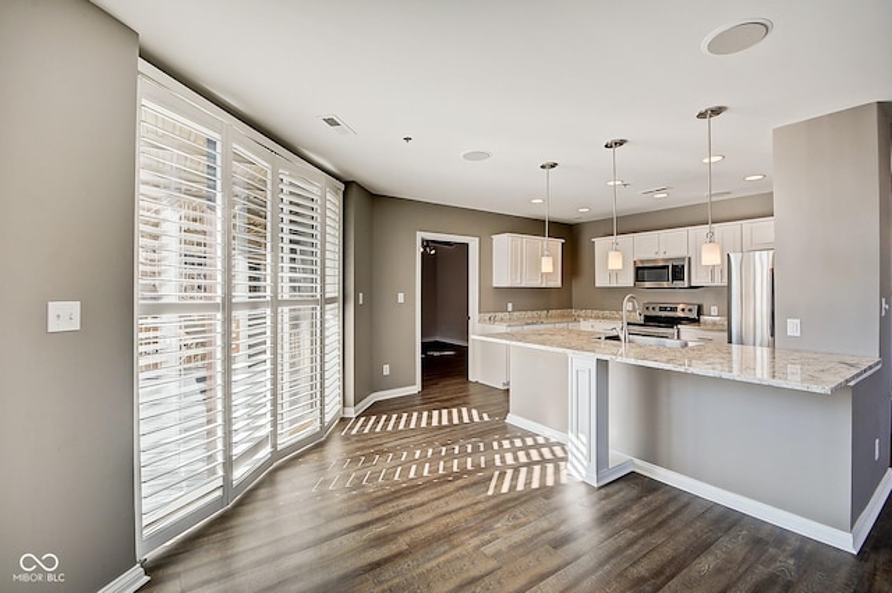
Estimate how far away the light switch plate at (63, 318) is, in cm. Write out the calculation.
Edges: (46, 317), (81, 317)
Actual span: about 13.3 cm
Span in the image = 81 - 46 = 35 px
Focal length: about 400 px
Depth = focal length * actual span / span in the image = 400 * 13.3 / 35 = 152.0 cm
